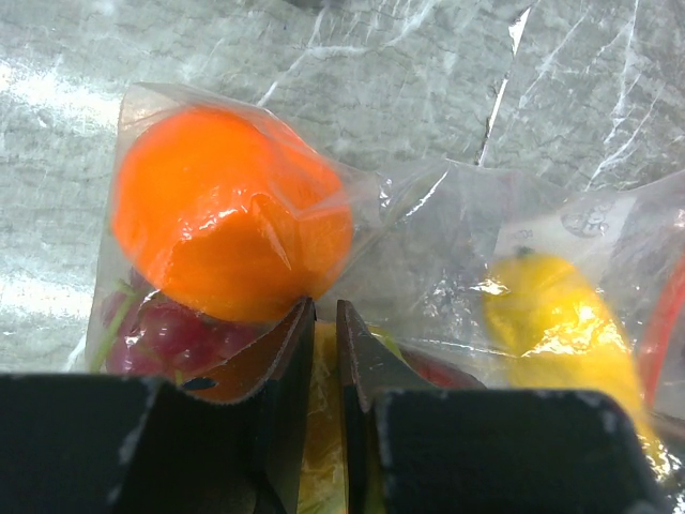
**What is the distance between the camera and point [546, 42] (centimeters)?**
23.8 centimeters

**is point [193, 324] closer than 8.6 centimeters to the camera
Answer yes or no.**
no

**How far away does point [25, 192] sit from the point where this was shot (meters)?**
0.164 meters

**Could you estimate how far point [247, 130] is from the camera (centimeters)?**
13.6 centimeters

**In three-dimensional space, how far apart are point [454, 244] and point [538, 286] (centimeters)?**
4.9 centimeters

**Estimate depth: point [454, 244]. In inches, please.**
9.2 inches

